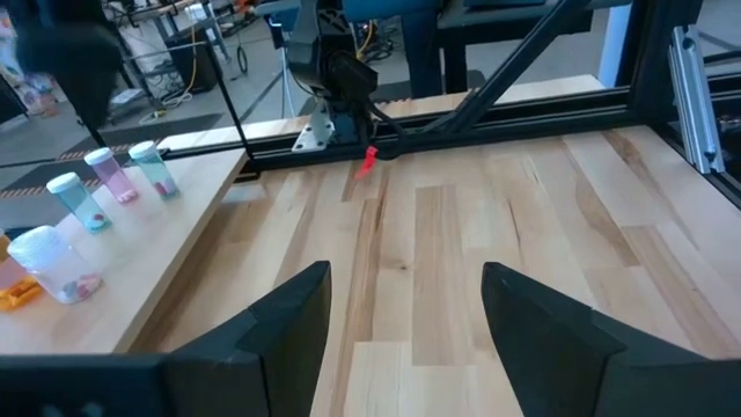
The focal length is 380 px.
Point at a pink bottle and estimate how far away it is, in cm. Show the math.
Position in the image: (101, 160)
Opposite edges: (95, 150), (128, 200)
Apparent size = √((128 − 95)² + (200 − 150)²) = 60 px
Physical size ≈ 6.4 cm
Distance from the camera = focal length × physical size / apparent size = 380 × 6.4 / 60 = 40.5 cm
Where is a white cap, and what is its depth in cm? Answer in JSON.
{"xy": [65, 181], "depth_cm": 36.9}
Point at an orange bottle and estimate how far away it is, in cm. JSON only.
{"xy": [19, 285], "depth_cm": 31.9}
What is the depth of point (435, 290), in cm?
31.4
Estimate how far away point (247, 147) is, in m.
0.523
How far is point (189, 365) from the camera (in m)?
0.039
